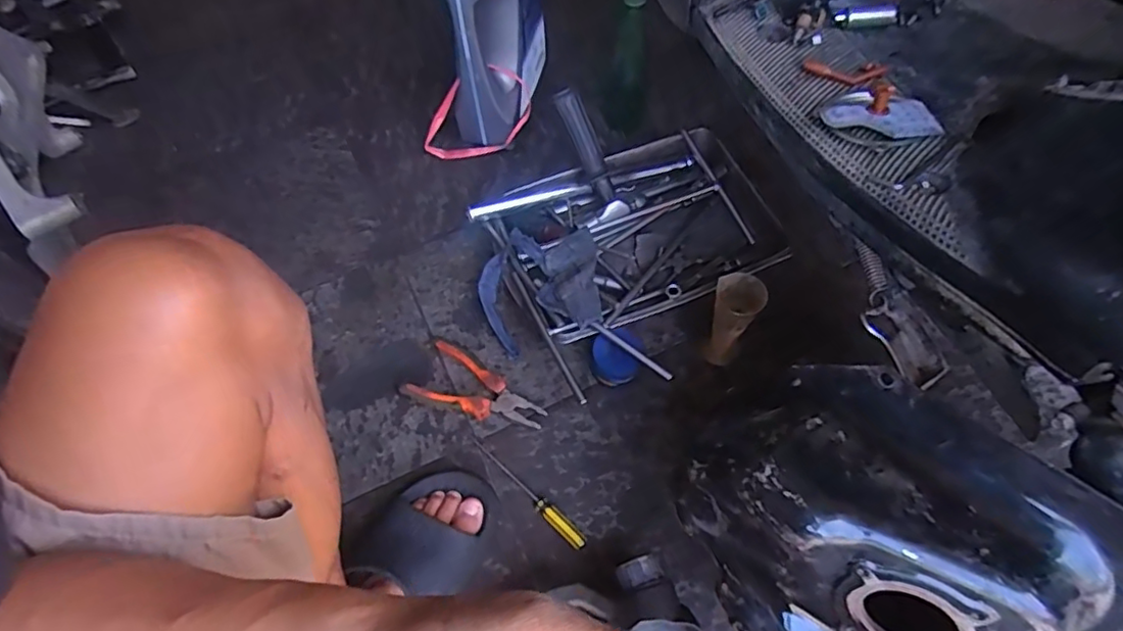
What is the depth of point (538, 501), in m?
0.661
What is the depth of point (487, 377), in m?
0.711
